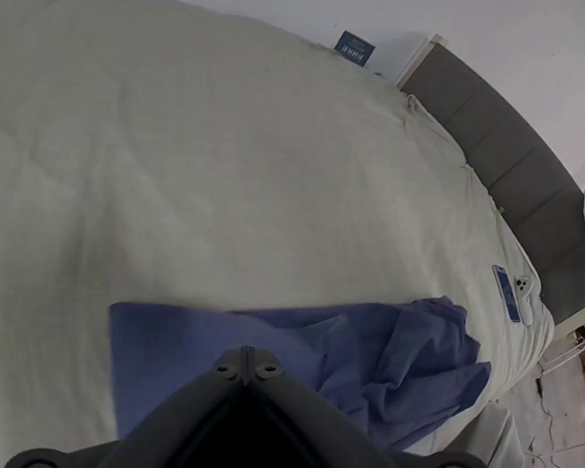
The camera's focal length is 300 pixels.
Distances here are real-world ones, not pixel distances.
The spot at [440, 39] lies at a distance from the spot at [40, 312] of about 60 in.
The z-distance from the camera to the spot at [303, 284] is 13 in.
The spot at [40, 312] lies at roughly 6 in from the camera.
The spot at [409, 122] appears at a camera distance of 35 in.
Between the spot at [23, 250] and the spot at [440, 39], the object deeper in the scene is the spot at [440, 39].
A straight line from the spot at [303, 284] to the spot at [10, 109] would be 16 in long.
